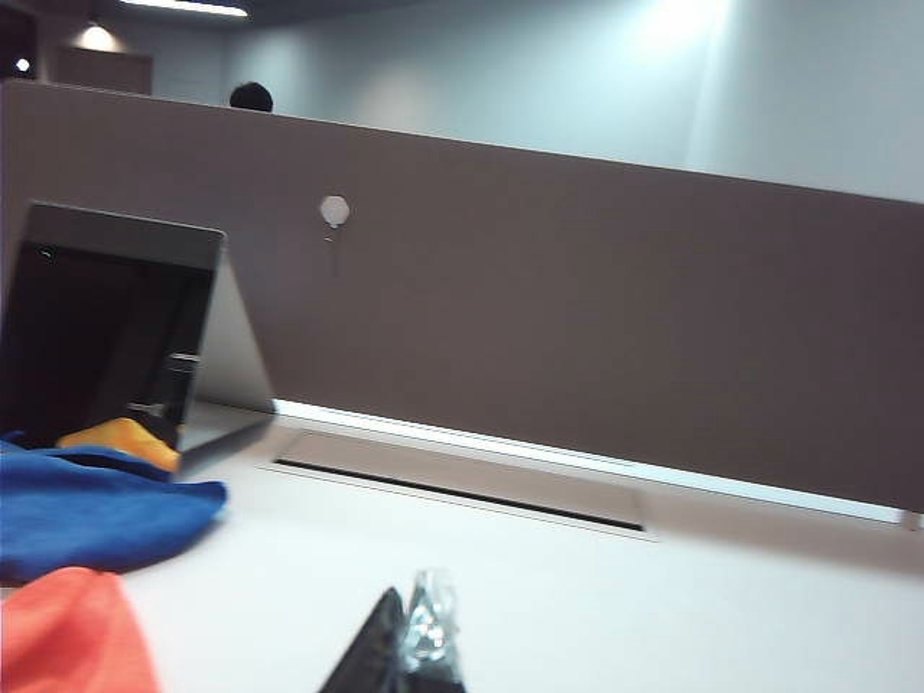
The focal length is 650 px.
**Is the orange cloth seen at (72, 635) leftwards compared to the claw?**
yes

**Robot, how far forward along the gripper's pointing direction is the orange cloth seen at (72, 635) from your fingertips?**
approximately 0.151 metres

